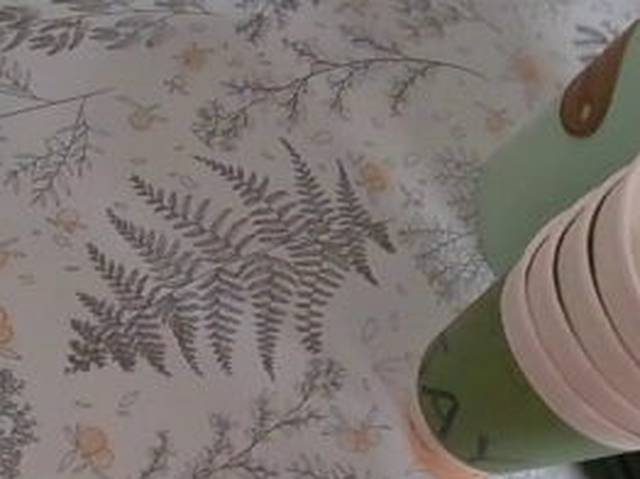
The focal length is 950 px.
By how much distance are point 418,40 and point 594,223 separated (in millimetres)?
221

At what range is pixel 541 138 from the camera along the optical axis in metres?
0.42

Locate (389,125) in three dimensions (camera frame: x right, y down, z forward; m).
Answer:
(0.032, -0.052, 0.460)

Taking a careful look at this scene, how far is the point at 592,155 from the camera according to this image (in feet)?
1.26

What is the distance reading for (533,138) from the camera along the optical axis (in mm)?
425

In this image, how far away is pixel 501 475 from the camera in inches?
15.25

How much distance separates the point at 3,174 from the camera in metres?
0.38

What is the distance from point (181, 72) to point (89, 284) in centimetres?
11.1

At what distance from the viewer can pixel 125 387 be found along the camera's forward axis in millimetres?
359

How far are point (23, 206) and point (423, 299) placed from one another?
0.18 meters

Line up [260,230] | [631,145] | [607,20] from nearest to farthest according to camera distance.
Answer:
[631,145] → [260,230] → [607,20]

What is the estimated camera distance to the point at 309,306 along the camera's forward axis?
404 mm

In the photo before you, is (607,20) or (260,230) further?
(607,20)

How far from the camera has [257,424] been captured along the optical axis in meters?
0.37

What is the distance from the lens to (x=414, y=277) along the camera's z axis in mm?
430

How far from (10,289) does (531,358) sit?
0.19 metres

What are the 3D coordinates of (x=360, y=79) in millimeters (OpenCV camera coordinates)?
(18, -74, 466)

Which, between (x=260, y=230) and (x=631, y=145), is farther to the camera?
(x=260, y=230)

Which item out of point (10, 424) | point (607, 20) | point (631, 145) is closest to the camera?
point (10, 424)

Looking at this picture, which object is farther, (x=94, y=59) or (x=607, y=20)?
(x=607, y=20)

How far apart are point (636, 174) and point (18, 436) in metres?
0.23

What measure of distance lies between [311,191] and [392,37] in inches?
3.99

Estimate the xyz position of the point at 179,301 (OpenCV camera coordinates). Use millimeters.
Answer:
(-57, 25, 382)
